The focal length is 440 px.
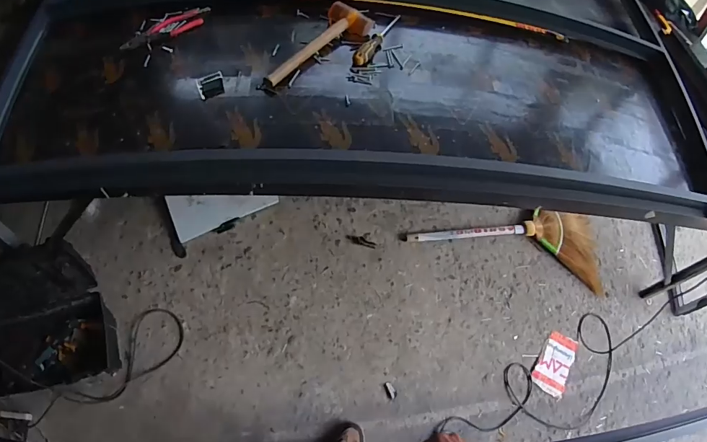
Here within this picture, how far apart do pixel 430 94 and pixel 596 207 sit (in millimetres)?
462

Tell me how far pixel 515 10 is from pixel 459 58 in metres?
0.320

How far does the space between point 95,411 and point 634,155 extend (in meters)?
1.746

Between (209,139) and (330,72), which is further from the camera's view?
(330,72)

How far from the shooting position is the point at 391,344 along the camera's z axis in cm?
140.5

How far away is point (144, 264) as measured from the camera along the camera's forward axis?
1426mm

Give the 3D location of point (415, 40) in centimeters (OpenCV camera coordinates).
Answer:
(13.8, -42.0, 95.8)

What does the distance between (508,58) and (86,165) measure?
962mm

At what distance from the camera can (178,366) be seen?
1296mm

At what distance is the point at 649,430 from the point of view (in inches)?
27.35

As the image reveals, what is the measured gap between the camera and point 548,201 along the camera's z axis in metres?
0.907

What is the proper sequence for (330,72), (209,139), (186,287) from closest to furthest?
1. (209,139)
2. (330,72)
3. (186,287)

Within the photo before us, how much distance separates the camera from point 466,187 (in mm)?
853

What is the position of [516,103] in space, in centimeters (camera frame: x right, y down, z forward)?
(35.6, -27.0, 91.5)

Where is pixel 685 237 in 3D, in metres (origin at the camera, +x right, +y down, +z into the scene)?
(1.643, 0.020, 1.748)

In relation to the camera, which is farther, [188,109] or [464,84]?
[464,84]

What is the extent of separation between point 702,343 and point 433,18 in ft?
6.058

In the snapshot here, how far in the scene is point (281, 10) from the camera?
959 mm

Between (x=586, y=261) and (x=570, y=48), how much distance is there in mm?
904

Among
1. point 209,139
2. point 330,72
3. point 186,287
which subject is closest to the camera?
point 209,139

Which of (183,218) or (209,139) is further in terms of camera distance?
(183,218)

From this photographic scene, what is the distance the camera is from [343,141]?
32.32 inches

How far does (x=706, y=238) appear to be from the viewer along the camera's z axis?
173.8 centimetres
